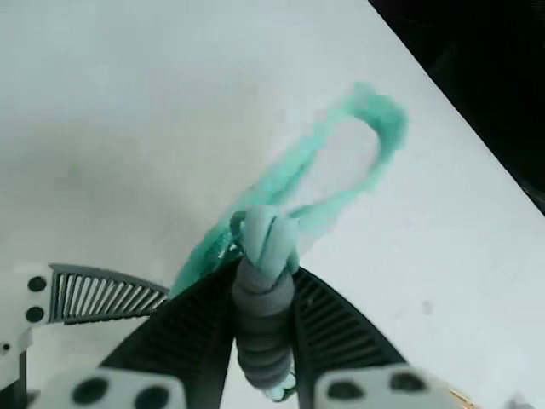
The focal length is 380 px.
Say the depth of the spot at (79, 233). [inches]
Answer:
12.4 in.
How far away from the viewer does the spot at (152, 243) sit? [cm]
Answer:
32.5 cm.
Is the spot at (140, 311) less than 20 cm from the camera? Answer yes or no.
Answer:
Yes.
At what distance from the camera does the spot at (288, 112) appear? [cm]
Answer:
38.6 cm.
